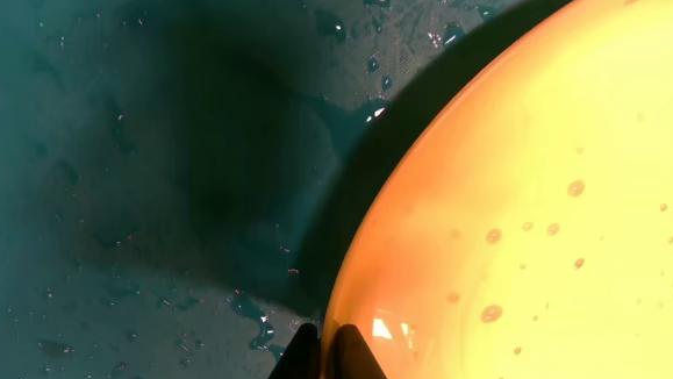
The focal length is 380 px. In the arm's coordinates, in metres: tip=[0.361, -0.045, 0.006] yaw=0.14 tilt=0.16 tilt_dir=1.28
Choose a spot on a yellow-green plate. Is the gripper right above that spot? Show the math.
Yellow-green plate: pixel (512, 231)
Where the gripper would land: (322, 316)
Error right in the picture ≈ 0.048 m
Error up in the picture ≈ 0.028 m
Picture right, in the arm's axes = (cos(yaw), sin(yaw)) = (cos(0.14), sin(0.14)) = (0.990, 0.140)
Picture up, in the arm's axes = (-sin(yaw), cos(yaw)) = (-0.140, 0.990)
Move = error right × picture right + error up × picture up = 0.048 × (0.990, 0.140) + 0.028 × (-0.140, 0.990) = (0.044, 0.034) m
Target = tip + move = (0.361, -0.045) + (0.044, 0.034) = (0.405, -0.011) m
Distance to move = √(0.044² + 0.034²) = 0.056 m
Lined up (within 0.02 m)? 0.056 ≥ 0.02, so no
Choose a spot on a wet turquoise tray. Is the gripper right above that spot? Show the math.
Wet turquoise tray: pixel (92, 173)
Where the gripper would land: (322, 316)
Error right in the picture ≈ -0.055 m
Error up in the picture ≈ 0.041 m
Picture right, in the arm's axes = (cos(yaw), sin(yaw)) = (cos(0.14), sin(0.14)) = (0.990, 0.140)
Picture up, in the arm's axes = (-sin(yaw), cos(yaw)) = (-0.140, 0.990)
Move = error right × picture right + error up × picture up = -0.055 × (0.990, 0.140) + 0.041 × (-0.140, 0.990) = (-0.060, 0.033) m
Target = tip + move = (0.361, -0.045) + (-0.060, 0.033) = (0.301, -0.012) m
Distance to move = √((-0.060)² + 0.033²) = 0.068 m
Lined up (within 0.02 m)? 0.068 ≥ 0.02, so no
